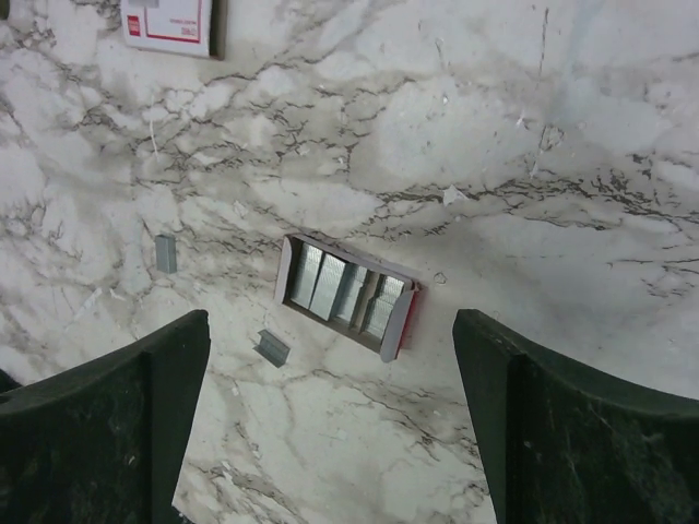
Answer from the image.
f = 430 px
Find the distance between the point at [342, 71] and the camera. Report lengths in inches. 7.6
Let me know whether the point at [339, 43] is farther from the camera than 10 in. No
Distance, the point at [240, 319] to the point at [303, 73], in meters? 0.146
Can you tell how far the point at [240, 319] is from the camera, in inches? 10.4
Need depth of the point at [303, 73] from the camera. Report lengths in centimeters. 20.4
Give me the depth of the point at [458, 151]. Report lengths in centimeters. 17.6
